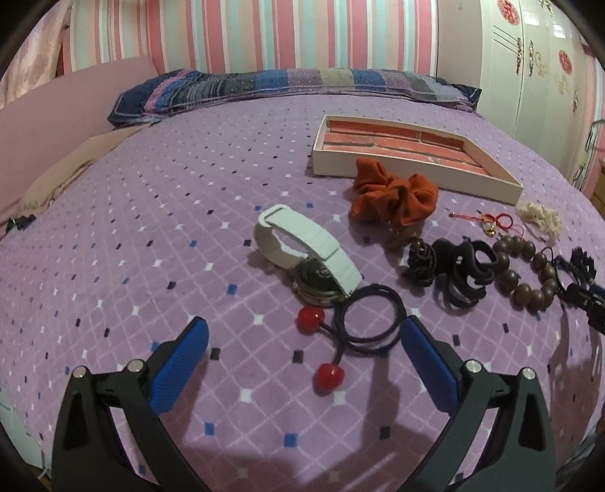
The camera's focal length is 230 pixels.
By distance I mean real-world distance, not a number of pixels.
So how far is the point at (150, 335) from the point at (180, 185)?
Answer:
0.235 m
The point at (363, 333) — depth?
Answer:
0.134 m
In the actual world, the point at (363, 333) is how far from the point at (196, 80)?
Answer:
1.703 m
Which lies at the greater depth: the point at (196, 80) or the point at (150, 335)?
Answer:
the point at (196, 80)
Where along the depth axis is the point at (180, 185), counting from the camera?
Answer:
0.296 m
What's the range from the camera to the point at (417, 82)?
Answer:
0.953 m
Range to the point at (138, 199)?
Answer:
0.276 m
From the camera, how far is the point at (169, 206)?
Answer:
0.251 m
